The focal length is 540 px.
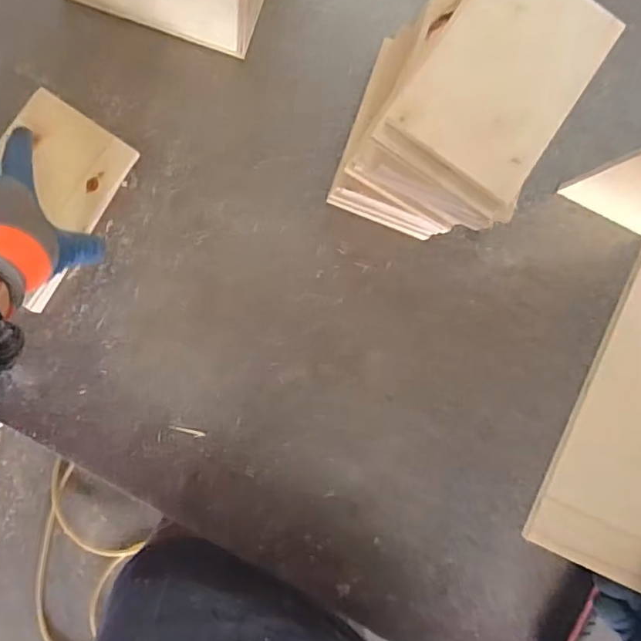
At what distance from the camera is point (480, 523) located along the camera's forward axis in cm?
58.5

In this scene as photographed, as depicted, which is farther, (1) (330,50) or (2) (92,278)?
(1) (330,50)

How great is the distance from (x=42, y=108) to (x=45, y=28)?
11.9 centimetres

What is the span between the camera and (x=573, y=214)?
636 millimetres

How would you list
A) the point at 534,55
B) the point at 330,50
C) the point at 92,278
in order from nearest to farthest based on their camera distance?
the point at 534,55 → the point at 92,278 → the point at 330,50

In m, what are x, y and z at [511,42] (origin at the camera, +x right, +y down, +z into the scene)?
(0.151, -0.221, 0.443)

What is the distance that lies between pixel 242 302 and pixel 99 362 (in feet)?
0.520

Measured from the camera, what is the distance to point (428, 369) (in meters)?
0.589

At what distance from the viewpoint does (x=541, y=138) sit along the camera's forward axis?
43.9cm

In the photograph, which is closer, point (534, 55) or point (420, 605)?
point (534, 55)

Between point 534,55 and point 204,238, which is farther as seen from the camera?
point 204,238

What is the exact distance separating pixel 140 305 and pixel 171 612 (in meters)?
0.315

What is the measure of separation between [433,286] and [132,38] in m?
0.423

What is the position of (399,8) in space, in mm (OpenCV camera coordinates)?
(87, -350, 615)

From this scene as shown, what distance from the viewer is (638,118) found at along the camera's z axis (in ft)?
2.224

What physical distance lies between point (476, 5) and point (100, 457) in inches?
21.01

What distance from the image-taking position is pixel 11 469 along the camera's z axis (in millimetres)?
1220

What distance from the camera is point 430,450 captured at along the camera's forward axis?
575mm

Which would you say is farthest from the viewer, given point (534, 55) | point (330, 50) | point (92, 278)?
point (330, 50)

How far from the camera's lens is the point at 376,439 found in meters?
0.564

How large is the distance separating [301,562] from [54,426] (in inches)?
11.38

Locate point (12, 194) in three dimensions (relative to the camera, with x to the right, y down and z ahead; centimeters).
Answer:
(-26.0, -10.6, 44.0)

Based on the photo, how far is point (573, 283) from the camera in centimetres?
62.2
